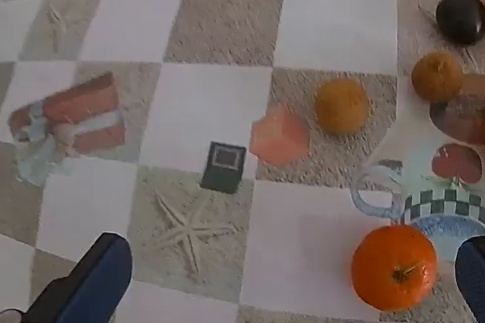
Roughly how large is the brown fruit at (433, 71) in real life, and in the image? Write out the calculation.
Real size ≈ 2.4 cm
Opposite edges: (425, 54), (448, 100)
Size in pixels = √((448 - 425)² + (100 - 54)²) = 51 px
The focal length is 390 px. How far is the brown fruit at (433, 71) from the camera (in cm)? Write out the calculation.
Depth = focal length × real size / size in pixels = 390 × 2.4 / 51 = 18.4 cm
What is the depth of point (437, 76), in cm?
17.4
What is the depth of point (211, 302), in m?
0.17
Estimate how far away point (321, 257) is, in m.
0.17
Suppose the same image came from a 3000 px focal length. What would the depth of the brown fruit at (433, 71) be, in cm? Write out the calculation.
Depth = focal length × real size / size in pixels = 3000 × 2.4 / 51 = 141.2 cm
